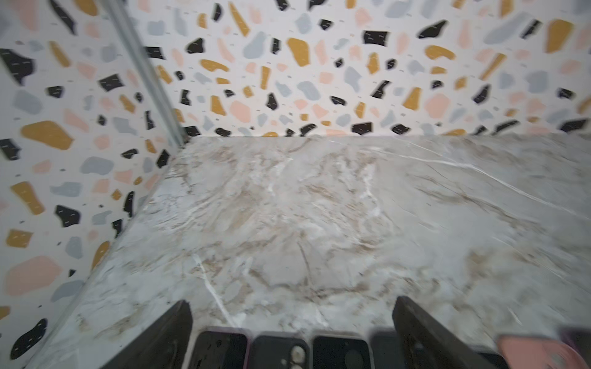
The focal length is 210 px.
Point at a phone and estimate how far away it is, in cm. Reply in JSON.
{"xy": [220, 347], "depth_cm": 26.1}
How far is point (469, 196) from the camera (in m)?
0.396
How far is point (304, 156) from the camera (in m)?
0.511
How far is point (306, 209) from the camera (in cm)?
40.2
